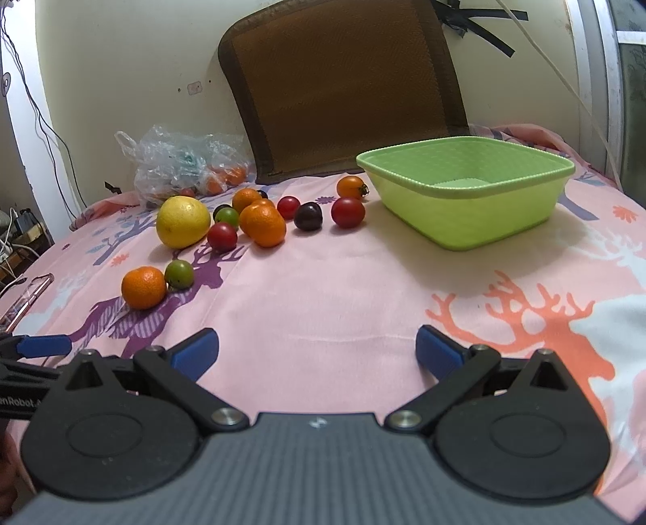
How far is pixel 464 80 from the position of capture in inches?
15.36

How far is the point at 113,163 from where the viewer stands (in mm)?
625

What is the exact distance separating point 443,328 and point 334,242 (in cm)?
12.6

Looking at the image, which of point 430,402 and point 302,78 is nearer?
point 430,402

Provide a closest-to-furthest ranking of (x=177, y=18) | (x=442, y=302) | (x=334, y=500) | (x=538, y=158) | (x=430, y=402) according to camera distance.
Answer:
1. (x=334, y=500)
2. (x=430, y=402)
3. (x=442, y=302)
4. (x=538, y=158)
5. (x=177, y=18)

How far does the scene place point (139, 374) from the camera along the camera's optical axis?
0.075 m

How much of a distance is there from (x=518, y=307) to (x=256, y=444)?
0.519ft

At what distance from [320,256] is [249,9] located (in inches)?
19.03

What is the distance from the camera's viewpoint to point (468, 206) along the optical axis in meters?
0.169

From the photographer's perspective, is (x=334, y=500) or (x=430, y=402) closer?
(x=334, y=500)

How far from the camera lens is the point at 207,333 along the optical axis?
0.383 ft

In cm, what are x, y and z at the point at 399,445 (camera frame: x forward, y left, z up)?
(4.7, -1.6, -3.5)

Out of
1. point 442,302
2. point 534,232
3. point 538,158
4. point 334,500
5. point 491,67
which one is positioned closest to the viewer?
point 334,500

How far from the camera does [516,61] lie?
0.343 metres

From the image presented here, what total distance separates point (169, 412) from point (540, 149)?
0.563 metres

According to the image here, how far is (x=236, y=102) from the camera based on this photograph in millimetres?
491

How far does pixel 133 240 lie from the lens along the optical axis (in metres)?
0.380

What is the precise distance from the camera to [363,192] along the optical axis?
1.044 feet

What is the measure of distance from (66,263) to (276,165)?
0.428 meters

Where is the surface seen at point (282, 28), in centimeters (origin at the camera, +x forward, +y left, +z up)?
(39.3, 5.6, 38.3)

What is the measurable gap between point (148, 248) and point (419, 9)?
53.1 centimetres

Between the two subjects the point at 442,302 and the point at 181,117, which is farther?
the point at 181,117

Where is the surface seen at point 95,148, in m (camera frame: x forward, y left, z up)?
(0.608, 0.588, 0.295)
